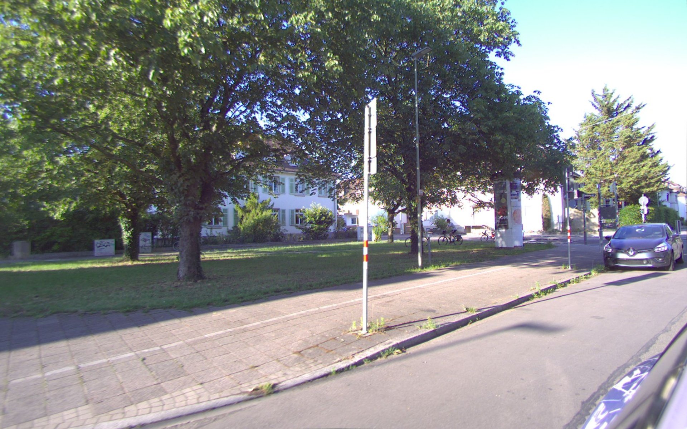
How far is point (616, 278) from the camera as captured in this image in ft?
31.1

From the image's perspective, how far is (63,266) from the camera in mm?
15800

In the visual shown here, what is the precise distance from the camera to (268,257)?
18.7 metres

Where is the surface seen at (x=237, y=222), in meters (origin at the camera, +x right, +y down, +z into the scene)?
(-9.93, 1.12, 34.72)

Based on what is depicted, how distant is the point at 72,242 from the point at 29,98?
2115cm

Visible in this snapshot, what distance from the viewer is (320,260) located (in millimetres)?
15606

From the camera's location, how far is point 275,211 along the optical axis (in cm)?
3769

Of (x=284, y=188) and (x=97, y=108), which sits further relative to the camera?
(x=284, y=188)

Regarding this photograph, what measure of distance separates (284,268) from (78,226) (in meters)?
19.8

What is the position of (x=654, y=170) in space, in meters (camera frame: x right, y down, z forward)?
(34.48, -4.18, 38.82)

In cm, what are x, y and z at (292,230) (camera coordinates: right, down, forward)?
(-500, 214, 3874)

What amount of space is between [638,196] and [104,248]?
5505 cm

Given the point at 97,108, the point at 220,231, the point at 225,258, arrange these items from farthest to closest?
1. the point at 220,231
2. the point at 225,258
3. the point at 97,108

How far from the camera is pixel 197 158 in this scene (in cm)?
933

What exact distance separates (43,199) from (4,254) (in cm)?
1247

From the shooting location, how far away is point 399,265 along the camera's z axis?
1165 centimetres

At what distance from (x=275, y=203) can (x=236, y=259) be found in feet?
68.3

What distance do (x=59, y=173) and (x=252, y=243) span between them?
17721 millimetres

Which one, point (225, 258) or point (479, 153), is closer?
point (479, 153)

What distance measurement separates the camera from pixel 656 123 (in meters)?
38.2

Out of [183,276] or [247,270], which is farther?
[247,270]

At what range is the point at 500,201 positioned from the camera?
18814mm

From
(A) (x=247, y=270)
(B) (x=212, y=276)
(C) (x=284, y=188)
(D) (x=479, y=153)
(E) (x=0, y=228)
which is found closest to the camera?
(B) (x=212, y=276)
